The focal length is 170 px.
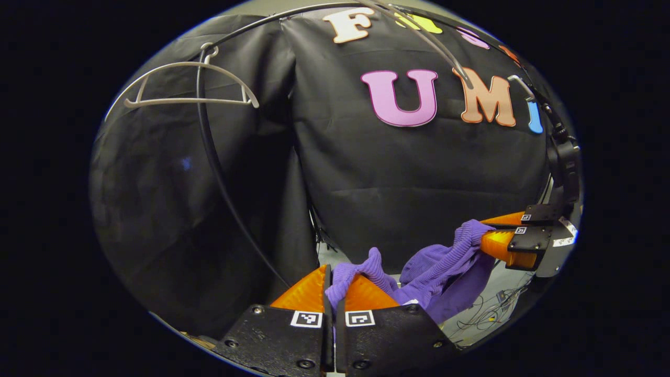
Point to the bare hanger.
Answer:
(191,87)

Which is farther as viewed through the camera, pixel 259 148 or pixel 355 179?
pixel 355 179

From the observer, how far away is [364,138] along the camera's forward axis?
58.0 cm

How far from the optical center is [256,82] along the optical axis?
1.355 ft

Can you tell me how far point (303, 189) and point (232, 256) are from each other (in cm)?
41.0

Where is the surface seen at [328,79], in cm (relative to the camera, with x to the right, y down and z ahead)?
(-1.8, -51.5, 53.3)

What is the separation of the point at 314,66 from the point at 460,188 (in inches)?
33.27

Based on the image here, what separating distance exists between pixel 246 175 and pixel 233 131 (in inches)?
6.07

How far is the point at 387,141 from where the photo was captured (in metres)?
0.561

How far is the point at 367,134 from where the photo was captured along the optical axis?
0.573 metres

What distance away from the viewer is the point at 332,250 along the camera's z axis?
0.942 metres

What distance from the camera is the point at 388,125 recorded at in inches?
21.29

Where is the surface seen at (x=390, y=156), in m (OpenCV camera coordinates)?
(0.208, -0.144, 0.576)

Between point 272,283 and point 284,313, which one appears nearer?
point 284,313

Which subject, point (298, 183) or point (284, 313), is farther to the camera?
point (298, 183)

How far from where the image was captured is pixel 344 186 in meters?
0.654

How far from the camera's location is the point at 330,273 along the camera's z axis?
122 mm

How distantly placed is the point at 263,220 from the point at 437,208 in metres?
0.673
